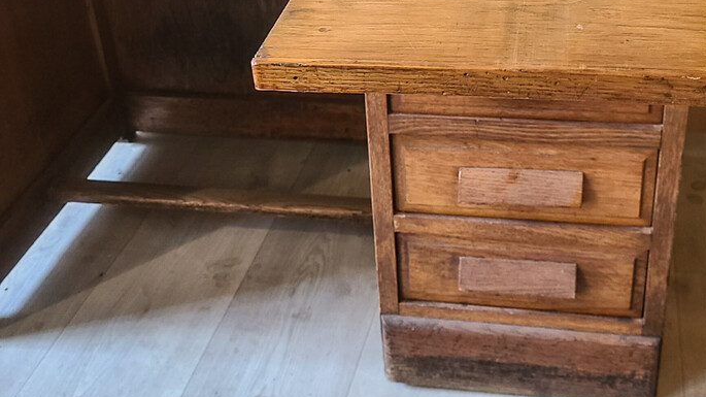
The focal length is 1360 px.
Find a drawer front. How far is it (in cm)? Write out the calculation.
Position in the image: (524, 108)
Endpoints: (390, 102), (660, 114)
Apparent size = √((660 − 390)² + (114 − 102)²) = 270 px
Physical size ≈ 34.4 cm
Distance = focal length × physical size ÷ apparent size = 1360 × 34.4 ÷ 270 = 173.3 cm
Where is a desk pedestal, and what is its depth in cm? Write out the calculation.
Position in the image: (525, 242)
Endpoints: (367, 116), (658, 351)
Apparent size = √((658 − 367)² + (351 − 116)²) = 374 px
Physical size ≈ 50.4 cm
Distance = focal length × physical size ÷ apparent size = 1360 × 50.4 ÷ 374 = 183.3 cm
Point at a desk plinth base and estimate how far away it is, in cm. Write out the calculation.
Position in the image: (522, 360)
Endpoints: (383, 348), (658, 372)
Apparent size = √((658 − 383)² + (372 − 348)²) = 276 px
Physical size ≈ 39.7 cm
Distance = focal length × physical size ÷ apparent size = 1360 × 39.7 ÷ 276 = 195.6 cm
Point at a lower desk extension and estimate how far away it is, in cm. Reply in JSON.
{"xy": [522, 108], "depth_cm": 172.9}
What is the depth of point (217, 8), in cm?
261.4
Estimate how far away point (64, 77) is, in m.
2.50
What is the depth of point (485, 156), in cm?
176.2
